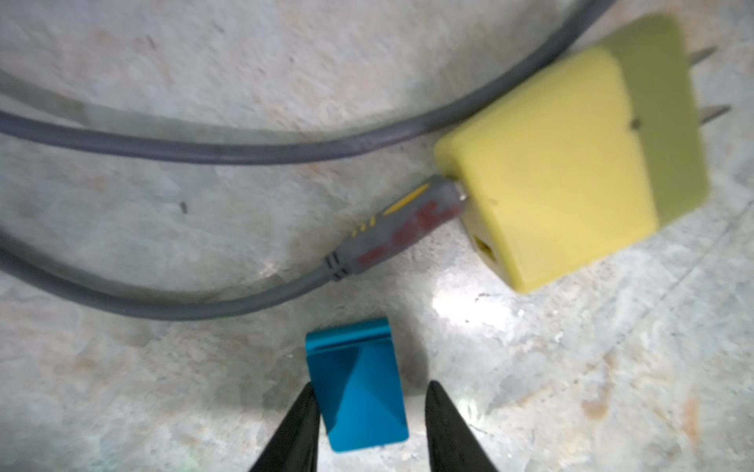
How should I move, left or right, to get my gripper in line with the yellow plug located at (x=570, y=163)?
right
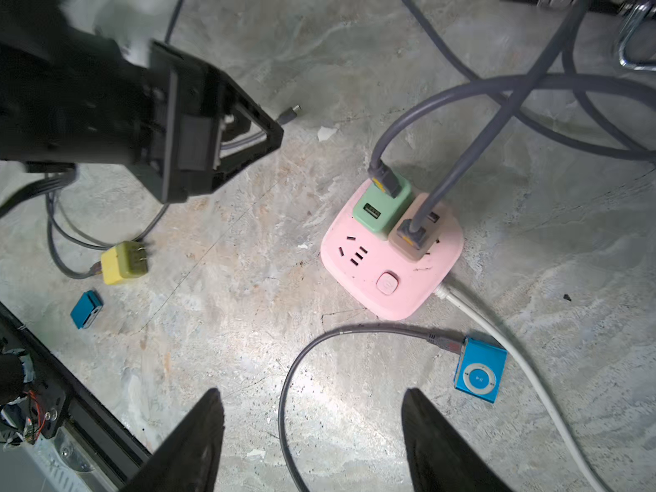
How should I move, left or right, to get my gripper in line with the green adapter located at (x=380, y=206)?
right
